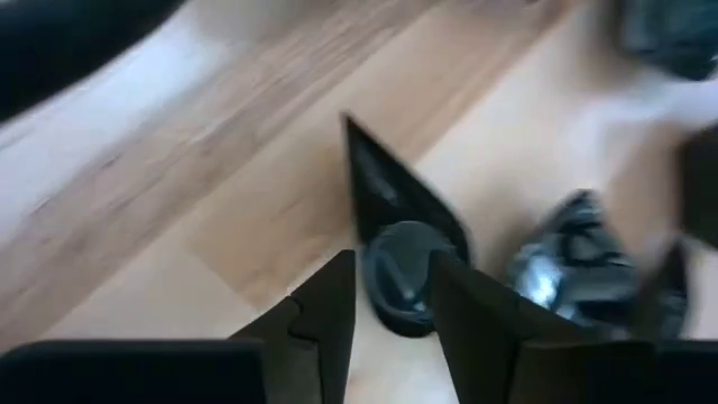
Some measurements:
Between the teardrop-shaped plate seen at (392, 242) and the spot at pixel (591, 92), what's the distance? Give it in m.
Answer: Approx. 0.143 meters
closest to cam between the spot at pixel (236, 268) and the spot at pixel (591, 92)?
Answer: The spot at pixel (236, 268)
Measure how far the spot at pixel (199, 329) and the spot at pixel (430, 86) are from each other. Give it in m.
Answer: Approx. 0.134 meters
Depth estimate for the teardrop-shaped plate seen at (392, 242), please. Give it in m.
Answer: Approx. 0.138 meters
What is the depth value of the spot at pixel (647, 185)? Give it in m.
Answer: Approx. 0.216 meters
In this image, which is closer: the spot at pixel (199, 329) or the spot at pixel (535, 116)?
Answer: The spot at pixel (199, 329)
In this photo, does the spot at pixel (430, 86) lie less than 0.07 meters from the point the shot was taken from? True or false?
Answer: False
